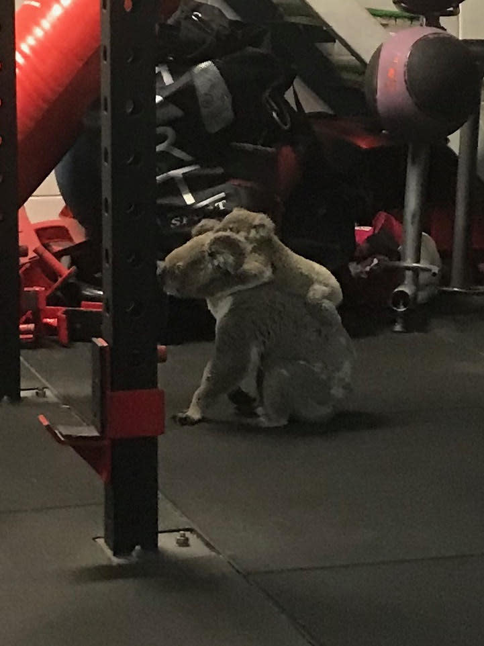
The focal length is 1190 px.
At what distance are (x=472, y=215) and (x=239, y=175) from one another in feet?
2.93

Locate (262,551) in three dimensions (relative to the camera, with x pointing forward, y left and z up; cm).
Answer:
(189, -3, -36)

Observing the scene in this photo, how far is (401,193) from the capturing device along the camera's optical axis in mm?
4281

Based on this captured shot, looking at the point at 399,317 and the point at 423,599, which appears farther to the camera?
the point at 399,317

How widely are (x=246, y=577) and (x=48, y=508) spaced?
46 cm

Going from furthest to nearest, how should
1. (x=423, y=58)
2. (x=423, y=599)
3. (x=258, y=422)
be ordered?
1. (x=423, y=58)
2. (x=258, y=422)
3. (x=423, y=599)

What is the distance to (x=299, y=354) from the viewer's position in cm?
260

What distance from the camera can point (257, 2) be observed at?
4594mm

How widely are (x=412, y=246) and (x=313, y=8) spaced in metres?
1.01

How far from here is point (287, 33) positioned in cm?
460

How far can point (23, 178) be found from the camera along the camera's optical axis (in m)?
3.39

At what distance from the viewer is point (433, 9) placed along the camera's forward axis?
3.72m

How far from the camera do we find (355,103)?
4.73m

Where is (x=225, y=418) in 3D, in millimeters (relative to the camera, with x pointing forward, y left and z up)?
(2682, 36, -215)

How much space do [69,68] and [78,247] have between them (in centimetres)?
58

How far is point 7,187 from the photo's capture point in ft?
9.01

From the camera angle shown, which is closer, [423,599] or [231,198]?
[423,599]

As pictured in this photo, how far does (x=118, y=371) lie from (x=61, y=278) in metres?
1.82

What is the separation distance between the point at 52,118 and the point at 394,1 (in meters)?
1.23

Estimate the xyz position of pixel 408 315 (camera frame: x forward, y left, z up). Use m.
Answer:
(3.80, -0.53, 0.02)

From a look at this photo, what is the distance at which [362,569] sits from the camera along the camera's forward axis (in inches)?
71.5

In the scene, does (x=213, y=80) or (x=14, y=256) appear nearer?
(x=14, y=256)

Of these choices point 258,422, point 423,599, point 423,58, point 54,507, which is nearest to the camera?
point 423,599
